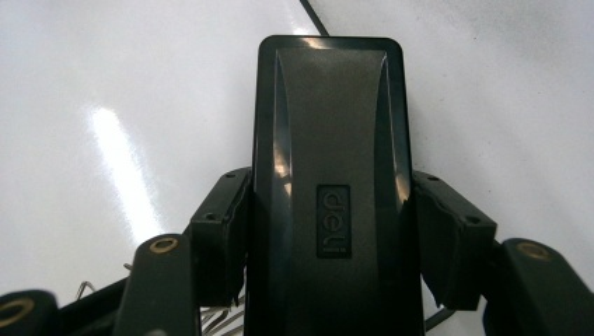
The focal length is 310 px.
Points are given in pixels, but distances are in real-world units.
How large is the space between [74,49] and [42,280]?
0.096 metres

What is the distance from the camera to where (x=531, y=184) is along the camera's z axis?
128 millimetres

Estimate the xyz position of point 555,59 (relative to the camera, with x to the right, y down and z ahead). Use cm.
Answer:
(12.3, -5.1, 14.3)

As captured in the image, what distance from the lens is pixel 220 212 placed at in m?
0.068

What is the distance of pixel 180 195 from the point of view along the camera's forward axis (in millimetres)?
118

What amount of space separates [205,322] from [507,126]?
146mm

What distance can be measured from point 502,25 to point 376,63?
10.4cm

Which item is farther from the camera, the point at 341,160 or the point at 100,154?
the point at 100,154

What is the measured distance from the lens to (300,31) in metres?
0.138

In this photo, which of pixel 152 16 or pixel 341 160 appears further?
pixel 152 16

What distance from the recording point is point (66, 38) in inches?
5.27

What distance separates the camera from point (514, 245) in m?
0.063

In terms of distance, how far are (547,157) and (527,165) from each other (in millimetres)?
10

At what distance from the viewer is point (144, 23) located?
13.7 cm

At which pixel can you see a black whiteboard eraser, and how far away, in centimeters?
(329, 182), 8.1 centimeters

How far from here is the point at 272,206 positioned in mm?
80

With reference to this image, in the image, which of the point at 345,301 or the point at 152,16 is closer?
the point at 345,301

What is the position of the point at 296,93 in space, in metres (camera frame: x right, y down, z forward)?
(0.000, -0.021, 0.086)
